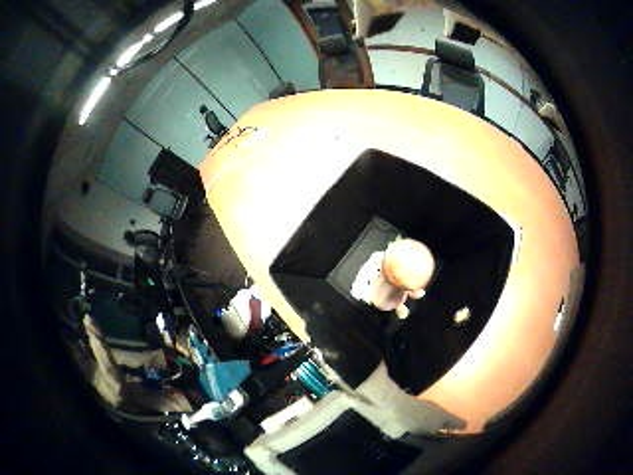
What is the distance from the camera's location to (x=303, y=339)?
1.410ft

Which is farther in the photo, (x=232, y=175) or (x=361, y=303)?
(x=232, y=175)

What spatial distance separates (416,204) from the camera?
0.863 feet

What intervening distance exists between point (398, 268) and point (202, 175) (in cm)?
181.8

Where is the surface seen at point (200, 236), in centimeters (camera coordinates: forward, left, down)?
(232.5, 208.4, 6.1)

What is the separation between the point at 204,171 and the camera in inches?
51.05

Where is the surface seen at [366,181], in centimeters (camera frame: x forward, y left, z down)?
(29.4, -10.9, -10.9)

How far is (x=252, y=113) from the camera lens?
139.8 centimetres

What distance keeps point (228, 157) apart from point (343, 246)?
1300mm

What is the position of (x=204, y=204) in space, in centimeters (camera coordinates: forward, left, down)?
(264.8, 228.8, -59.0)

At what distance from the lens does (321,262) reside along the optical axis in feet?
1.198

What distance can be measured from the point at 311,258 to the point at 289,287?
0.093 m

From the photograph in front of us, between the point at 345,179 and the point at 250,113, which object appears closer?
the point at 345,179

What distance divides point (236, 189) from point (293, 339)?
1041 millimetres

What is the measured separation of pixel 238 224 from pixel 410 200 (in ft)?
2.465

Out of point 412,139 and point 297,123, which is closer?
point 412,139

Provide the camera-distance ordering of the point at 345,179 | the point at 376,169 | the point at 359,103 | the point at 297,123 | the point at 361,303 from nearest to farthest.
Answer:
the point at 345,179 < the point at 376,169 < the point at 361,303 < the point at 359,103 < the point at 297,123

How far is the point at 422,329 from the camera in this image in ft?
0.752

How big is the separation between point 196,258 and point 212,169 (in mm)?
1810

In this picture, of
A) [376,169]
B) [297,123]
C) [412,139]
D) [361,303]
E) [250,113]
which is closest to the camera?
[376,169]

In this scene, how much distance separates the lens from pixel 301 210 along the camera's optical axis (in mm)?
595

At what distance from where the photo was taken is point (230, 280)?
5.541 feet

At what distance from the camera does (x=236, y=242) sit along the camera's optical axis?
0.693 metres
